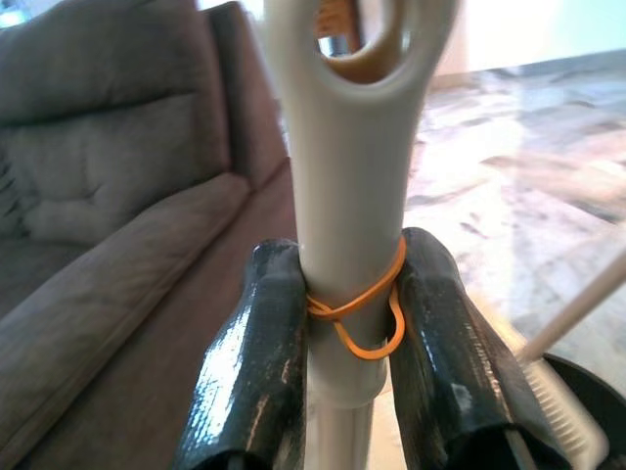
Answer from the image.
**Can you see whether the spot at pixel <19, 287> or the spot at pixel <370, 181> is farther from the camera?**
spot at pixel <19, 287>

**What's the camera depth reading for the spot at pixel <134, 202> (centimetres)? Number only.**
85.5

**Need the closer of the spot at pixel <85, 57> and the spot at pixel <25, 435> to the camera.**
spot at pixel <25, 435>

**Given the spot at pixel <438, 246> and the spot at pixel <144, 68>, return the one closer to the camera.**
spot at pixel <438, 246>

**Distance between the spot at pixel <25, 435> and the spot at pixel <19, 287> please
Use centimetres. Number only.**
50.8

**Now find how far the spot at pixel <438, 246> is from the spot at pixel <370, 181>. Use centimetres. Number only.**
5.2

